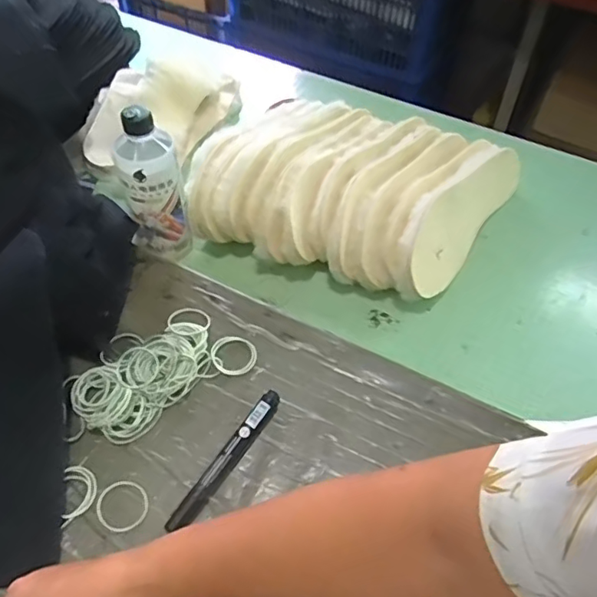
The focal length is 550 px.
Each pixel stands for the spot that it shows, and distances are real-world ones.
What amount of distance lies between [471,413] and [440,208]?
25.1 cm

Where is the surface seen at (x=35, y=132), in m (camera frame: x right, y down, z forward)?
(-0.300, -0.190, 0.624)

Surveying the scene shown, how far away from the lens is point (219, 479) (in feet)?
1.534

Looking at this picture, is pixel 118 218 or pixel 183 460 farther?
pixel 118 218

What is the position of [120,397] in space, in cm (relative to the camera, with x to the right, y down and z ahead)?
(-16.4, 9.1, 50.2)

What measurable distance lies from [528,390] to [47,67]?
0.654 metres

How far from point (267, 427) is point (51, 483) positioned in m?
0.188

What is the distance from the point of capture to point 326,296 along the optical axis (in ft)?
2.112

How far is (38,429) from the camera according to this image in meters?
0.474

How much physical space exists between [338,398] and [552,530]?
0.255 metres

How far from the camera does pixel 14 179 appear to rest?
1.996 ft

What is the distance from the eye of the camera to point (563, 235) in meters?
0.685

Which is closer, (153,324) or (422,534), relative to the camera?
(422,534)

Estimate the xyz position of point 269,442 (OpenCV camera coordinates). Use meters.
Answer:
(-0.026, 0.128, 0.488)

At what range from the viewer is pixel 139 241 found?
0.637 meters

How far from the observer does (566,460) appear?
279 millimetres

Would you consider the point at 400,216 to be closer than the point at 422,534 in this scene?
No

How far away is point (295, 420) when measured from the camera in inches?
19.64

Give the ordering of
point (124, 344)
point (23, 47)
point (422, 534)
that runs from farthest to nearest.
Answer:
1. point (23, 47)
2. point (124, 344)
3. point (422, 534)

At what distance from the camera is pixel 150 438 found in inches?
19.35

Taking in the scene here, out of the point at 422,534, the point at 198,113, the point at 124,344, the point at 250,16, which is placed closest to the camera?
the point at 422,534

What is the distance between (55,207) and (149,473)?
0.320 m

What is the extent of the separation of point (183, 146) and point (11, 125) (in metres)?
0.225
